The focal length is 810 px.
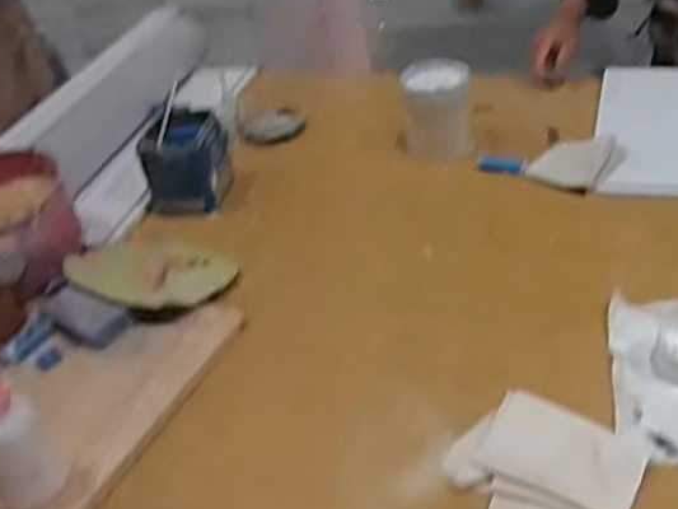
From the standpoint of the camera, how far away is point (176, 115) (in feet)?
3.916

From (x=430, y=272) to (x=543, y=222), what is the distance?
0.543 ft

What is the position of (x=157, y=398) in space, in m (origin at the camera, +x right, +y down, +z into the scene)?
(-0.180, 0.143, 0.881)

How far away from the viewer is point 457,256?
978 mm

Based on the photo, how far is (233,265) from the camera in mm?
1052

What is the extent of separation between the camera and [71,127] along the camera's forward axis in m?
1.348

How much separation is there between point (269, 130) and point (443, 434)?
695mm

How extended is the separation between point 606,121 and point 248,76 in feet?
2.177

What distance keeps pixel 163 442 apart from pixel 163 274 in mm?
248

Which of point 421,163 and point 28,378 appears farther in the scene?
point 421,163

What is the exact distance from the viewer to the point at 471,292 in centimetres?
91.2

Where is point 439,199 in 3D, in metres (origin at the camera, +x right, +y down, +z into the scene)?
(0.137, -0.075, 1.090)

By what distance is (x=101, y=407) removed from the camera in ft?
2.884

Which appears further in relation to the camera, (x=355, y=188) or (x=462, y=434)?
(x=355, y=188)

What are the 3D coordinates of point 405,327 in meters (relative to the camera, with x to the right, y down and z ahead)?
(0.073, 0.077, 0.887)

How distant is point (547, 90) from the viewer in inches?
50.14

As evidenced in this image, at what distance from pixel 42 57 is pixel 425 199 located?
0.819m

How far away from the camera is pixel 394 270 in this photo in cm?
98.0

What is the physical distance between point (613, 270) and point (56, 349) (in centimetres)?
62.4

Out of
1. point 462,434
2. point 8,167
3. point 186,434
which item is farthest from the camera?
point 8,167

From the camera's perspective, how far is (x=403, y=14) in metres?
1.895

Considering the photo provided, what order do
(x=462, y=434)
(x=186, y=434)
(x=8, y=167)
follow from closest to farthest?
(x=462, y=434)
(x=186, y=434)
(x=8, y=167)

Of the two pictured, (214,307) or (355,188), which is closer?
(214,307)
